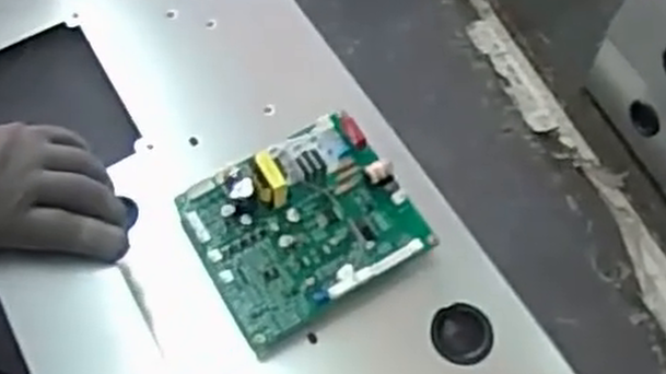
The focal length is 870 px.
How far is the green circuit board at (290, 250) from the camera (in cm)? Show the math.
Edges: (212, 282), (392, 167)
Real size ~ 15.0 cm
Apparent size = sqrt((392 - 212)**2 + (282 - 167)**2) = 214 px
Depth = focal length * real size / apparent size = 870 * 15.0 / 214 = 61.0 cm
